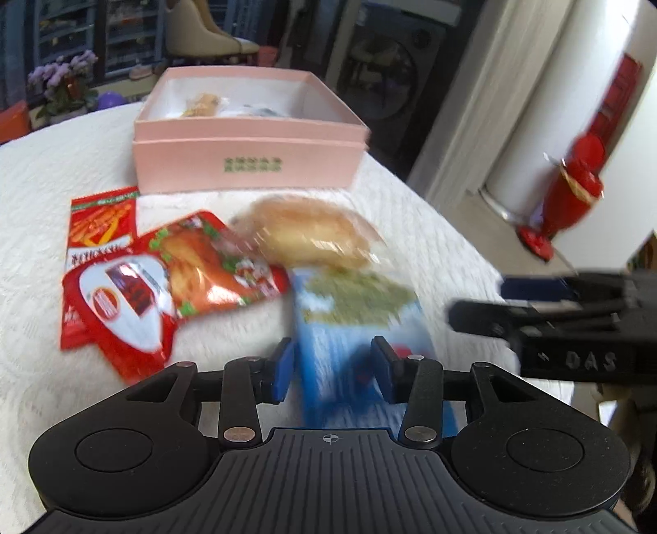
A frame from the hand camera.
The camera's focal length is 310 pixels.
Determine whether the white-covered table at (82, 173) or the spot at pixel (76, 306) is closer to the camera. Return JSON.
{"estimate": "spot at pixel (76, 306)"}
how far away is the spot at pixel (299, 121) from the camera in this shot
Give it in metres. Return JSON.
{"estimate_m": 0.222}
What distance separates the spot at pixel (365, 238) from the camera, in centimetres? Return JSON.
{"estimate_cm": 19.9}
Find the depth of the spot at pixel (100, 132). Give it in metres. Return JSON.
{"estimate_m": 0.275}
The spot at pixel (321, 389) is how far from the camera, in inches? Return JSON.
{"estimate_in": 5.2}
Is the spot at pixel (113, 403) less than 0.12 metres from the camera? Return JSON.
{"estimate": true}
